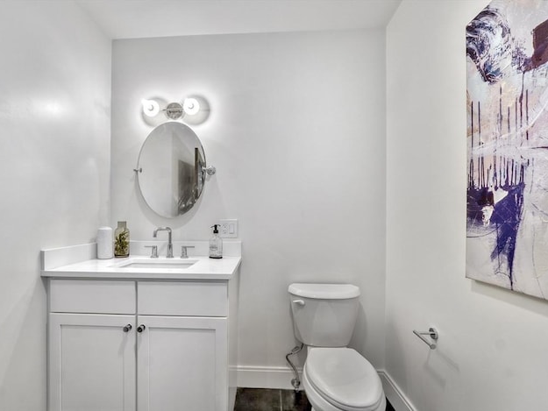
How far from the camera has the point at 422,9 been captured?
1360 millimetres

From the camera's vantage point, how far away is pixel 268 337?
1.79m

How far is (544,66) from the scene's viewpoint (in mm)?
731

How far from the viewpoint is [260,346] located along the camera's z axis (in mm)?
1787

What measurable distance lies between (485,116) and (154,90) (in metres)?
1.86

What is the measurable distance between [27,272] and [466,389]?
192 cm

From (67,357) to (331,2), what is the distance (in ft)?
7.71

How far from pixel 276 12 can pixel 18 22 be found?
127 centimetres

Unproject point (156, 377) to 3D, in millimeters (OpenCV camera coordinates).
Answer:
(-566, 827, 1298)

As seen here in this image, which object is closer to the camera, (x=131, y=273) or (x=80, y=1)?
(x=131, y=273)

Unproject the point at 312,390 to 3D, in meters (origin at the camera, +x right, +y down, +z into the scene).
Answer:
(0.17, 0.80, 1.18)

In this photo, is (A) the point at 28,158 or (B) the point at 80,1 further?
(B) the point at 80,1

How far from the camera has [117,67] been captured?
1.86 m

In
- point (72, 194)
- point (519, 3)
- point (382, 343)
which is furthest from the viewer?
point (382, 343)

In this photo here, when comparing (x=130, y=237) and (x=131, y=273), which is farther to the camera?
(x=130, y=237)

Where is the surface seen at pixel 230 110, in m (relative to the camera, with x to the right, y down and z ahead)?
(-0.30, -0.64, 1.82)

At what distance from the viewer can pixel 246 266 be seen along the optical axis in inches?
70.8

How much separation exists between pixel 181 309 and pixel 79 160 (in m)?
1.06

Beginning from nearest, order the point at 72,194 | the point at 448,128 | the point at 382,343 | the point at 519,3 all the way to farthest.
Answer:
the point at 519,3 → the point at 448,128 → the point at 72,194 → the point at 382,343

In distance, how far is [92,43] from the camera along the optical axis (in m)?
1.68

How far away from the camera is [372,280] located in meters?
1.78

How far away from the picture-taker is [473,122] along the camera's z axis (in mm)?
992

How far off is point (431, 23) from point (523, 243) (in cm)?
108
